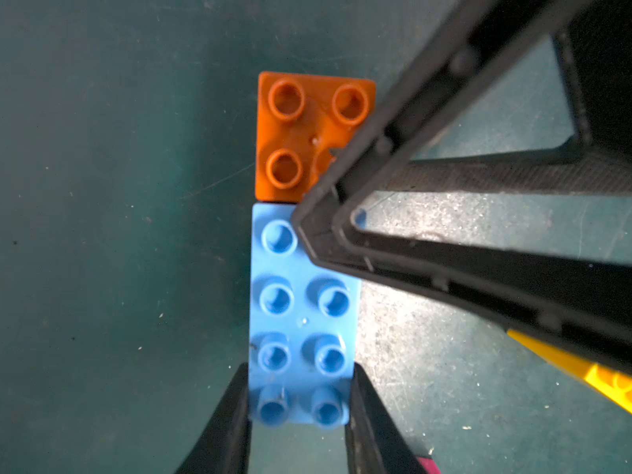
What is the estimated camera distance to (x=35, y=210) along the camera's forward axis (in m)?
0.109

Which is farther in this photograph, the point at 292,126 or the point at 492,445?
the point at 492,445

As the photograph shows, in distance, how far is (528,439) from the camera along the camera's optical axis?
158 mm

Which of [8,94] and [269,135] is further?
[8,94]

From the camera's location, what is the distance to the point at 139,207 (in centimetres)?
11.5

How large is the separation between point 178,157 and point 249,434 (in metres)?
0.106

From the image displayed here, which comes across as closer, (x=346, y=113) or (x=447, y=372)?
(x=346, y=113)

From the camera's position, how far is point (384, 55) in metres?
0.122

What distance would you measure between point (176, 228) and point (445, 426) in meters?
0.169

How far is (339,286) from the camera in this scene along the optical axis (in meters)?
0.080

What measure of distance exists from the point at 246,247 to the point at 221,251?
12 millimetres

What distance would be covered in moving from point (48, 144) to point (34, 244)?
42 mm

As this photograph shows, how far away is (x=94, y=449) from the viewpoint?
125mm

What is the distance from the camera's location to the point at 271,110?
0.251 ft

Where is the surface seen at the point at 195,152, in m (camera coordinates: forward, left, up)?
(0.116, 0.055, 0.036)

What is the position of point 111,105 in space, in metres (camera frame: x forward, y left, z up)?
(0.109, 0.089, 0.054)

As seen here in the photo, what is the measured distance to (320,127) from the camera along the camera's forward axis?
0.081 metres
